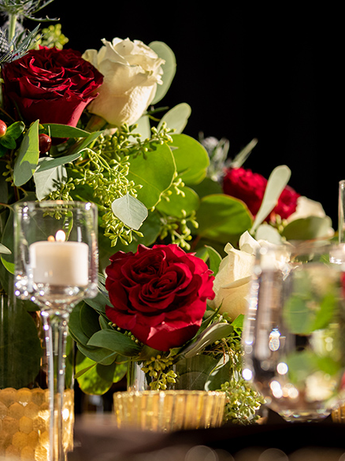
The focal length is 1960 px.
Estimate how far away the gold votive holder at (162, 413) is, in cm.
168.8
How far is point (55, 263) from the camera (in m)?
1.60
